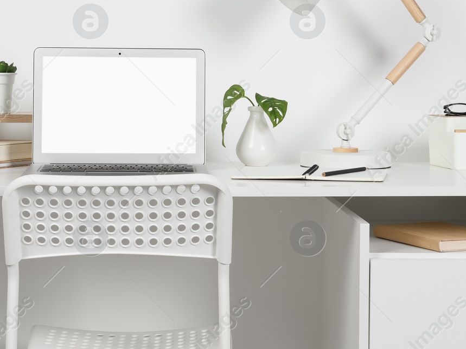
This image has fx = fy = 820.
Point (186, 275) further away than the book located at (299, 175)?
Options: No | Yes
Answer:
Yes
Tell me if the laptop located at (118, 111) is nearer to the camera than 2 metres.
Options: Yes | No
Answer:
Yes
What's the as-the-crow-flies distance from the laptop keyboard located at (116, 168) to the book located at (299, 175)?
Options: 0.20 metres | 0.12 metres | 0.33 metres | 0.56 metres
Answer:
0.33 metres
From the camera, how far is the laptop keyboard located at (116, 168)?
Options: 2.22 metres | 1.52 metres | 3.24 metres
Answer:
1.52 metres
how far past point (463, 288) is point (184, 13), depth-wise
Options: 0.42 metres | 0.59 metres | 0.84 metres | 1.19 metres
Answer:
0.42 metres
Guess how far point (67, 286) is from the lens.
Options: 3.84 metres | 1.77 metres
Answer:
1.77 metres
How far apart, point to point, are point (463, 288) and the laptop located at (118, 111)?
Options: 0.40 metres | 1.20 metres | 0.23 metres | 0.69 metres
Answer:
0.69 metres
